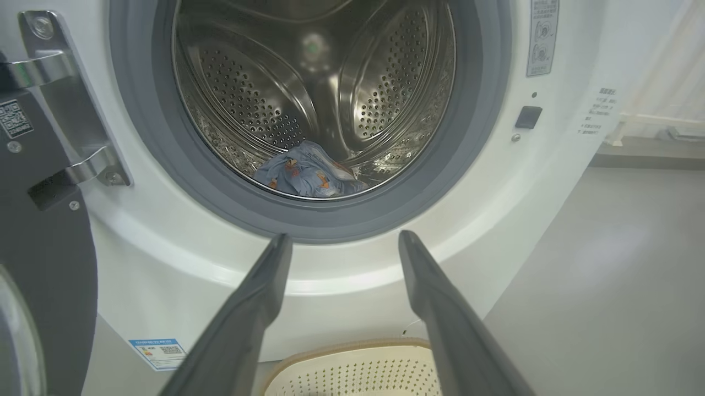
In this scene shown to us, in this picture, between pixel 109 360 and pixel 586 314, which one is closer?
pixel 109 360

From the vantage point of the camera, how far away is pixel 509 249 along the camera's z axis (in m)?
0.358

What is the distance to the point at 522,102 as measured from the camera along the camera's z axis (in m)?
0.252

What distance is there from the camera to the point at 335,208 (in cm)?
33.9

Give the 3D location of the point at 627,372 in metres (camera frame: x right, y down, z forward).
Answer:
(0.540, 0.354, 0.487)

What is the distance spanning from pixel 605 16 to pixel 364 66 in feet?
1.297

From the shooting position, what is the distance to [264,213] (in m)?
0.294

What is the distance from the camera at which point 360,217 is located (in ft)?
1.049

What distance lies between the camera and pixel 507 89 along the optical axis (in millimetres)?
245

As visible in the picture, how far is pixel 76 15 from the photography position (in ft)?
0.530

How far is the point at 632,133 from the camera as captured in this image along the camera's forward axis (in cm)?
134.9

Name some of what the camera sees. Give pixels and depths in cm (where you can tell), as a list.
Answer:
- blue label sticker [160, 352]: 37.9 cm
- steel drum [308, 82]
- washing machine door [44, 264]

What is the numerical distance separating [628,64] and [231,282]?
454 millimetres

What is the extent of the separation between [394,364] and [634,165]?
1638mm

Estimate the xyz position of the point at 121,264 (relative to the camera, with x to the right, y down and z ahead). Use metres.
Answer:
(-0.236, 0.075, 0.268)

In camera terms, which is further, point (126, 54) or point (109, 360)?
point (109, 360)

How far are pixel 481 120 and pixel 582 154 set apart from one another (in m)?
0.127

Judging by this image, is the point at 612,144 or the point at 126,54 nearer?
the point at 126,54
